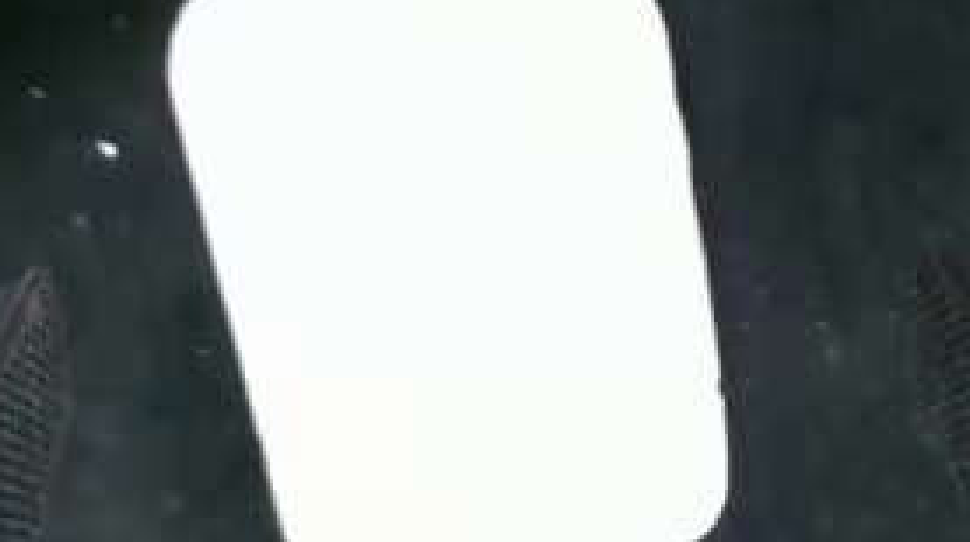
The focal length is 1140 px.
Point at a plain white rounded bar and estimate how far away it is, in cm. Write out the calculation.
Position in the image: (449, 264)
Edge pixels: (226, 317), (699, 216)
Apparent span = sqrt((699 - 226)**2 + (317 - 216)**2) = 484 px
Real span ~ 6.0 cm
Distance = focal length * real span / apparent span = 1140 * 6.0 / 484 = 14.1 cm
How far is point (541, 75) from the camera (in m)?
0.135
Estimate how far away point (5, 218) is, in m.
0.150
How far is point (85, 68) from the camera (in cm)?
14.6
